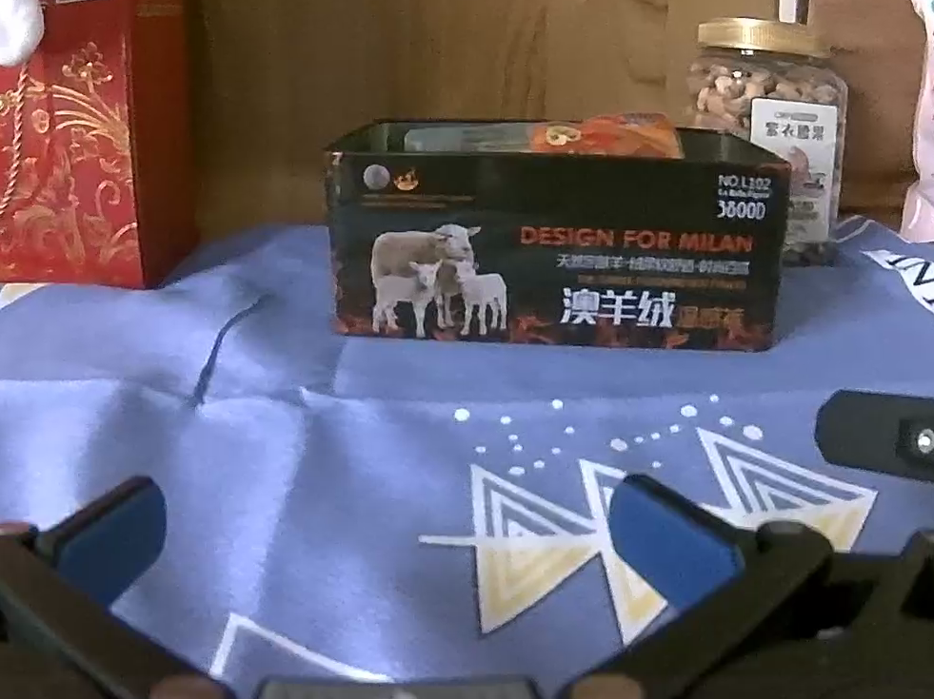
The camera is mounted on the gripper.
Between the blue cloth and the red box located at (101, 207), the object deeper in the scene is the red box.
From the lens, the black cardboard box located at (587, 250) is about 29.0 centimeters away.
To grasp the black cardboard box located at (587, 250), the gripper must open about 8.2 centimeters.
As the crow flies, the blue cloth located at (381, 507) to the black cardboard box located at (587, 250) is 14.5 centimeters.
